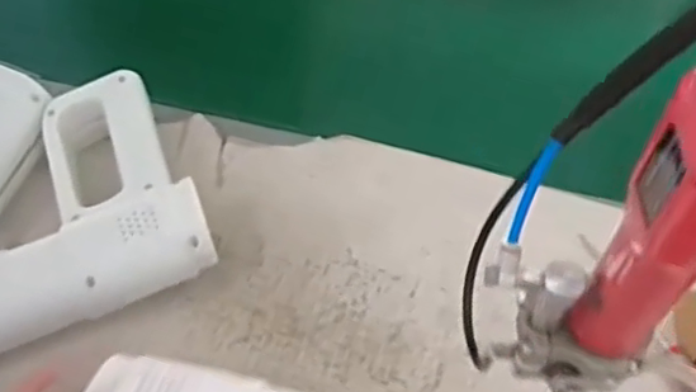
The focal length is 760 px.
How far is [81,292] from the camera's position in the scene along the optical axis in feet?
1.677

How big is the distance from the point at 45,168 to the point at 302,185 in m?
0.215

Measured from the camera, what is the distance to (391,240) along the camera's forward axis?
589 mm

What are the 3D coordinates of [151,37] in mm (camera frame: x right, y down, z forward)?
(-283, -227, 1064)

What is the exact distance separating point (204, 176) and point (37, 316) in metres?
0.184

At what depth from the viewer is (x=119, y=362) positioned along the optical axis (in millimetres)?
464

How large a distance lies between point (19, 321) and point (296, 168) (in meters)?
0.246

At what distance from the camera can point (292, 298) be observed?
57.2 cm

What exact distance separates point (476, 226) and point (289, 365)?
176 millimetres

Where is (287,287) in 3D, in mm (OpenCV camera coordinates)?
(-48, 70, 576)

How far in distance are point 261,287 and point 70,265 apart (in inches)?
5.66

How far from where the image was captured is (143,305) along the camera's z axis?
0.556 metres

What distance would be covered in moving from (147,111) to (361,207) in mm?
194

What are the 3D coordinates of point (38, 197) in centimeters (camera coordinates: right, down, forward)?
(-25.8, 0.1, 60.8)

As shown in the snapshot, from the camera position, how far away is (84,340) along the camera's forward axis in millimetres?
531

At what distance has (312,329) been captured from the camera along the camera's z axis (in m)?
0.559

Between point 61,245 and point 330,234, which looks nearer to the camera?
point 61,245

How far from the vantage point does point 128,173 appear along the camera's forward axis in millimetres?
563

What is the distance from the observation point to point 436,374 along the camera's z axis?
0.539 metres
